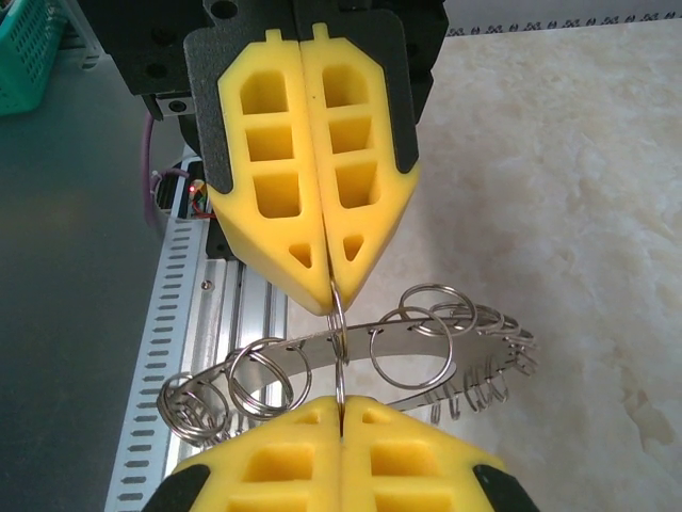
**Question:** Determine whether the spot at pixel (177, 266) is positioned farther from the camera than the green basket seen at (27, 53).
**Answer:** no

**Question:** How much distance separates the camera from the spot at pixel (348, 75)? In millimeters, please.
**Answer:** approximately 100 millimeters

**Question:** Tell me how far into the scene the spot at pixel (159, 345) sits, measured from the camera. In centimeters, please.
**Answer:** approximately 36.6 centimeters

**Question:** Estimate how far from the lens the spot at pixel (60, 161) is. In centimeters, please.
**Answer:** approximately 49.3 centimeters

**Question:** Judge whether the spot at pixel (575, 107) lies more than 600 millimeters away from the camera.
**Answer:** no

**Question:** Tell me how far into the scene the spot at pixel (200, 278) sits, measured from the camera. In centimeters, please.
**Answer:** approximately 39.9 centimeters

